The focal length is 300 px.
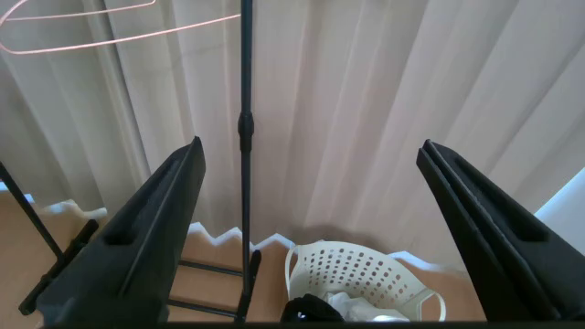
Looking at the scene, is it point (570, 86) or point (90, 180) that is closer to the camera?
point (570, 86)

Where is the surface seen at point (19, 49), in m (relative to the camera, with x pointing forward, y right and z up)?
(0.849, -0.791, 0.335)

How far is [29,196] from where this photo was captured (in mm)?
1295

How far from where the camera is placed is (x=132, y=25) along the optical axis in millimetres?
765

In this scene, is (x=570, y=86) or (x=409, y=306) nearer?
(x=570, y=86)

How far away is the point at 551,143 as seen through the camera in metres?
0.85

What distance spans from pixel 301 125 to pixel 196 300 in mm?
793

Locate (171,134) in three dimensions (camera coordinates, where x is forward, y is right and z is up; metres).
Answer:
(1.011, -0.411, 0.103)

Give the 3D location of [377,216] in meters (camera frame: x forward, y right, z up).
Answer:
(1.166, 0.336, -0.202)

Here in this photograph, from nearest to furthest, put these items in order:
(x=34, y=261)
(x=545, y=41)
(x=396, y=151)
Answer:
(x=545, y=41)
(x=396, y=151)
(x=34, y=261)

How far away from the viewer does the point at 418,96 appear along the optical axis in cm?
80.2

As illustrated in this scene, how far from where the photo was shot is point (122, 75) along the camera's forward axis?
0.85m

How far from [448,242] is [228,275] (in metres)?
0.93

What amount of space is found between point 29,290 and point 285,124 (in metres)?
1.15

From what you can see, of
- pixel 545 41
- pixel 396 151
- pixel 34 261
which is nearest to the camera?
pixel 545 41

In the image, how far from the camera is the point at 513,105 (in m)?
0.79

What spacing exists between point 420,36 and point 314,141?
417 millimetres

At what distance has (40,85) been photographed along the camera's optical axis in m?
0.92

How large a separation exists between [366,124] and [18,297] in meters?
1.39

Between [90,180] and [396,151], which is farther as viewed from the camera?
[90,180]

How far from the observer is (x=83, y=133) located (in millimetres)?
1003

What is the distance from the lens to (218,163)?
1075 mm

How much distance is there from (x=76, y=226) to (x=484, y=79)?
1654 millimetres
